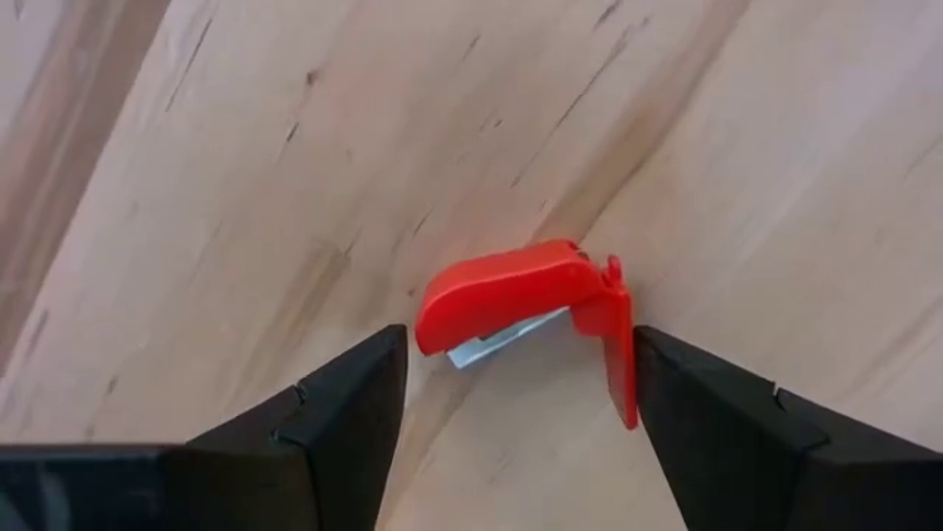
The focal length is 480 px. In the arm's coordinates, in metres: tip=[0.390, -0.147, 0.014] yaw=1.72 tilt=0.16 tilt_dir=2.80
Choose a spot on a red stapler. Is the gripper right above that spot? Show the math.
Red stapler: at (525, 301)
Going straight down, the gripper lands at: (515, 345)
Gap right in the picture: about -0.001 m
Gap up in the picture: about 0.015 m
Picture right, in the arm's axes = (cos(yaw), sin(yaw)) = (cos(1.72), sin(1.72)) = (-0.149, 0.989)
Picture up, in the arm's axes = (-sin(yaw), cos(yaw)) = (-0.989, -0.149)
Move = gap right * picture right + gap up * picture up = -0.001 * (-0.149, 0.989) + 0.015 * (-0.989, -0.149) = (-0.015, -0.003) m
New position = tip + move = (0.390, -0.147) + (-0.015, -0.003) = (0.375, -0.150) m
Length of the move = sqrt((-0.015)^2 + (-0.003)^2) = 0.015 m
Lined up (within 0.02 m)? 0.015 < 0.02, so yes
